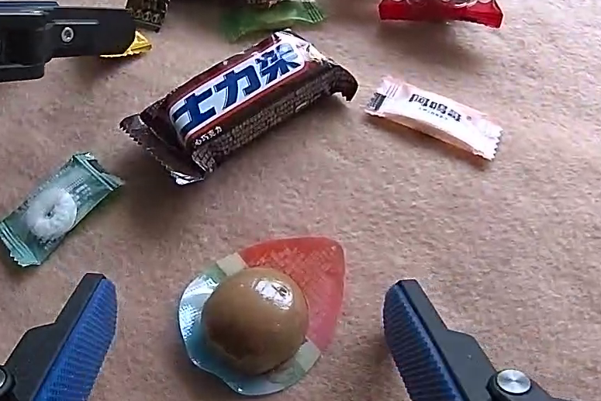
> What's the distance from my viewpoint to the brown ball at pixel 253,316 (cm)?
Roughly 11.2 cm
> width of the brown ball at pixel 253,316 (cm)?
Roughly 2.6 cm
